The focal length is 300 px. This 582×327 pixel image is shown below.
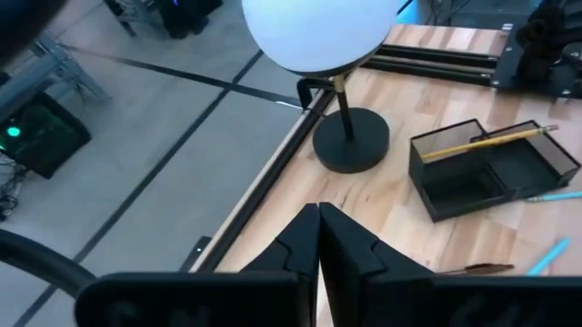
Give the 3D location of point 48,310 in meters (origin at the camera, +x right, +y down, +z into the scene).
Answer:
(-1.356, 0.799, 1.618)

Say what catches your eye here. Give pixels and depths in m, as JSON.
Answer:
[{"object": "black frame rail", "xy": [272, 173], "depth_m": 0.607}, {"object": "yellow pencil", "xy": [481, 143], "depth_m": 0.425}]

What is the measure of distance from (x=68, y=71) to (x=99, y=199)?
4.423 feet

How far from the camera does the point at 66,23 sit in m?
3.992

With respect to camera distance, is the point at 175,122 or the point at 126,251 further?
the point at 175,122

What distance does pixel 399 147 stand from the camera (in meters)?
0.575

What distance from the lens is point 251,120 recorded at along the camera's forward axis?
6.814 ft

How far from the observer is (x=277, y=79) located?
227.8 centimetres

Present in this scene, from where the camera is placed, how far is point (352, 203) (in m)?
0.533

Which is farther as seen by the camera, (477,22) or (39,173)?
(39,173)

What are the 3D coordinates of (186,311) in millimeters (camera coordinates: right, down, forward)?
(-13, 18, 36)

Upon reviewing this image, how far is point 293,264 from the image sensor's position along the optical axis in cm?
6.2

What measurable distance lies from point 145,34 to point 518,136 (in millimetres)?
3926

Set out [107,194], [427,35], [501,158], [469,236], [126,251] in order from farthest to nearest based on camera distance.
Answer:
[107,194] > [126,251] > [427,35] > [501,158] > [469,236]

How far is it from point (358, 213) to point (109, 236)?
1822 mm

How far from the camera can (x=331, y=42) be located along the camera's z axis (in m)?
0.336

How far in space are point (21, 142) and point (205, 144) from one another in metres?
1.407

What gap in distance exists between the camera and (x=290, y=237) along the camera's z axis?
0.249 ft
